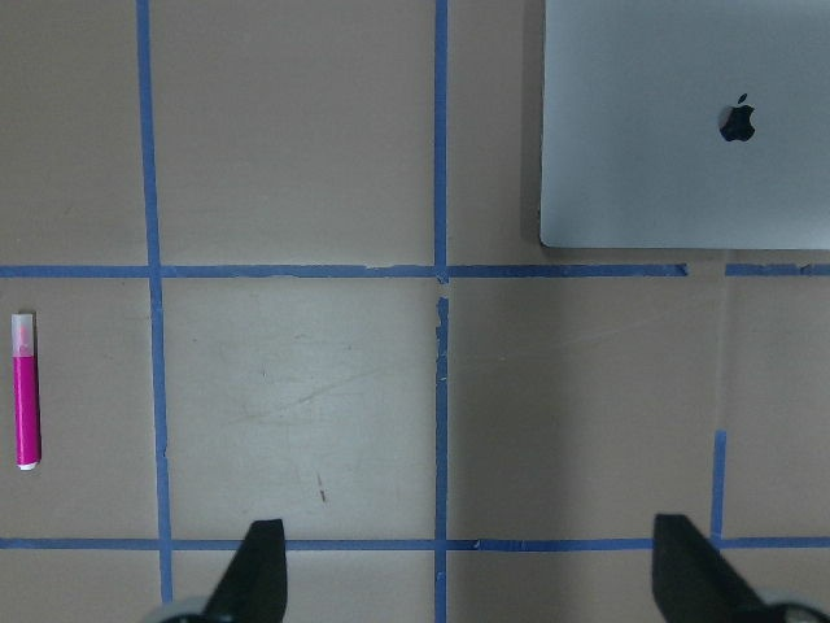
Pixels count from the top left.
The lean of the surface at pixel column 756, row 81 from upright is 89 deg.
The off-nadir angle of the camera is 6 deg.
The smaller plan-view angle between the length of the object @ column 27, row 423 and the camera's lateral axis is 90 deg.
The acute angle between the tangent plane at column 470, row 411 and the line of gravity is 90 deg.
